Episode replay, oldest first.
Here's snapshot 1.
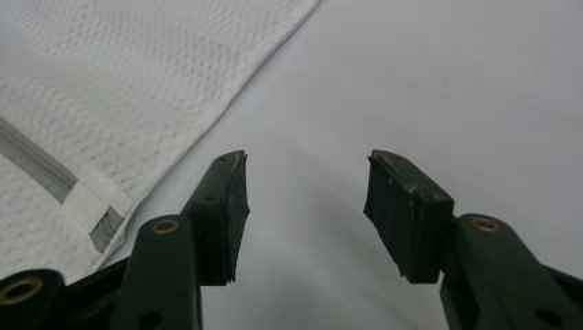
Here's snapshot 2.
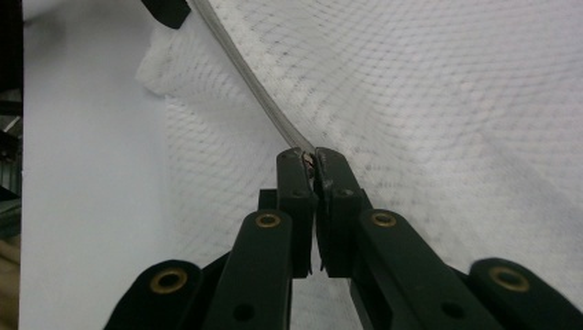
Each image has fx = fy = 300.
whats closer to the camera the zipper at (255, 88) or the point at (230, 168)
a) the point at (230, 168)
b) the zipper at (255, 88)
b
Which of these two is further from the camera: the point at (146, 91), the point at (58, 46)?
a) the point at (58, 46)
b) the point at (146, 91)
a
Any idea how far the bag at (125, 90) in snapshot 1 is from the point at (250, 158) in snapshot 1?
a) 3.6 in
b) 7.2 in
a
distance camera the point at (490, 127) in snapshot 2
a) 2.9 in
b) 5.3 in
b
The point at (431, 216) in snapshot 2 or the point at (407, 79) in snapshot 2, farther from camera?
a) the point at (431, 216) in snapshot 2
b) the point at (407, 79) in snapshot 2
b
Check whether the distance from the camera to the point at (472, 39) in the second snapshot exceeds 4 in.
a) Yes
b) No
a
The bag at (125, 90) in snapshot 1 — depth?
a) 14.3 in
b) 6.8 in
b
